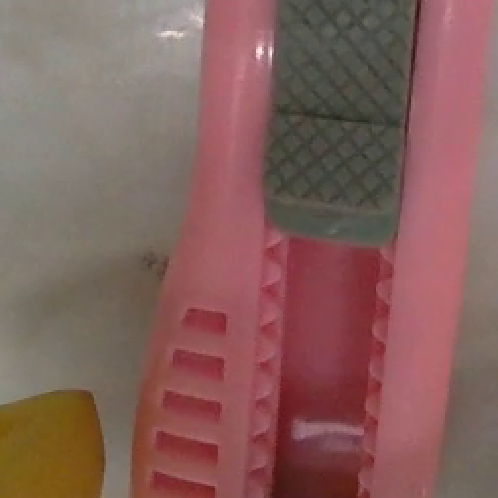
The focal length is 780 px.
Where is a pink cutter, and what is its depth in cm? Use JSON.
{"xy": [288, 434], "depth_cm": 9.3}
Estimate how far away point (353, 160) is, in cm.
7.5
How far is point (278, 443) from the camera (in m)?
0.093
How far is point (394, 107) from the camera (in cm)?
7.3
